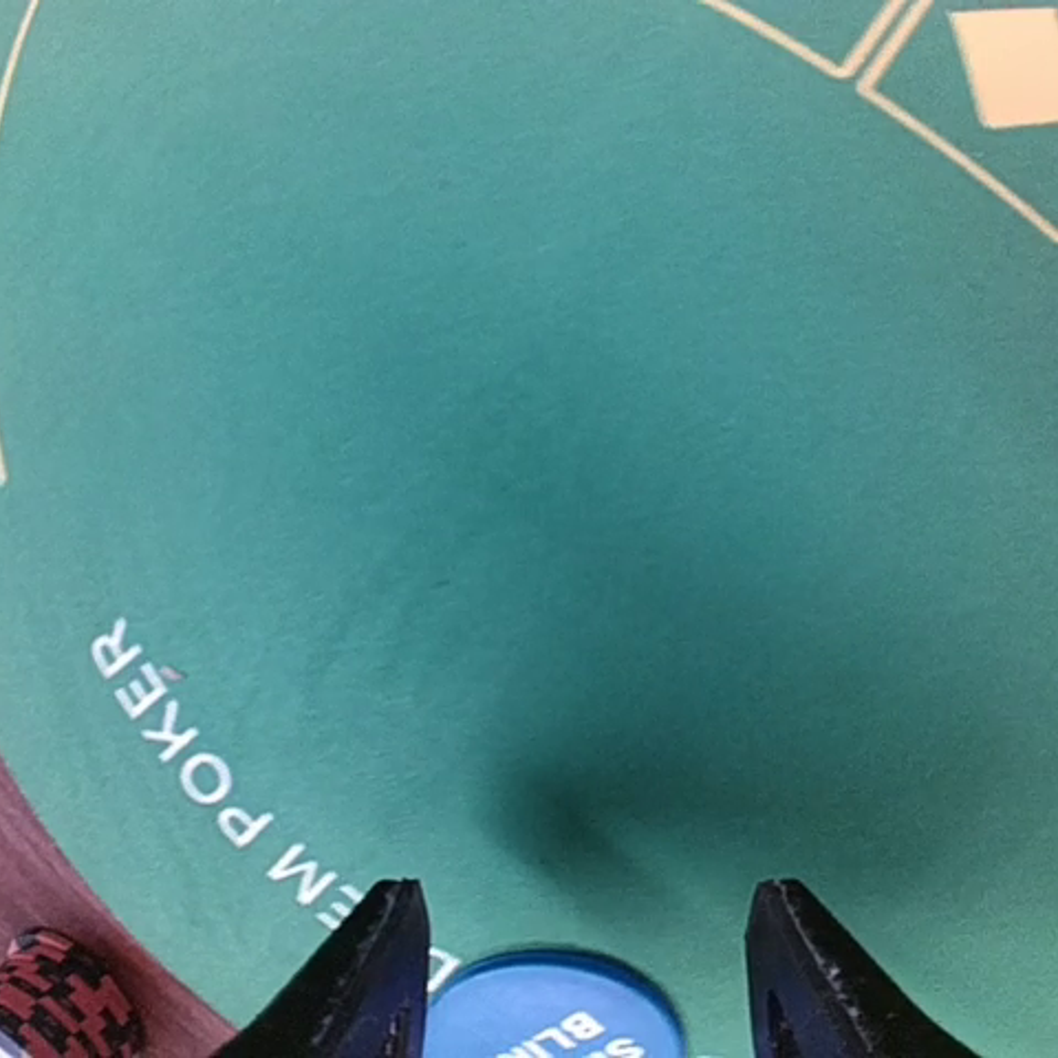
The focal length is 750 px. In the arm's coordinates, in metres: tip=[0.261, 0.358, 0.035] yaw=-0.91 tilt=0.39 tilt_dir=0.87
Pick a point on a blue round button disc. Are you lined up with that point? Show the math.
Blue round button disc: pixel (532, 1003)
Spot straight below the gripper: (598, 856)
Gap right in the picture ≈ -0.013 m
Gap up in the picture ≈ -0.031 m
Picture right, in the arm's axes = (cos(yaw), sin(yaw)) = (cos(-0.91), sin(-0.91)) = (0.614, -0.790)
Picture up, in the arm's axes = (-sin(yaw), cos(yaw)) = (0.790, 0.614)
Move = gap right × picture right + gap up × picture up = -0.013 × (0.614, -0.790) + (-0.031) × (0.790, 0.614) = (-0.032, -0.009) m
Target = tip + move = (0.261, 0.358) + (-0.032, -0.009) = (0.229, 0.349) m
Distance to move = √((-0.032)² + (-0.009)²) = 0.033 m
Lined up (within 0.02 m)? 0.033 ≥ 0.02, so no
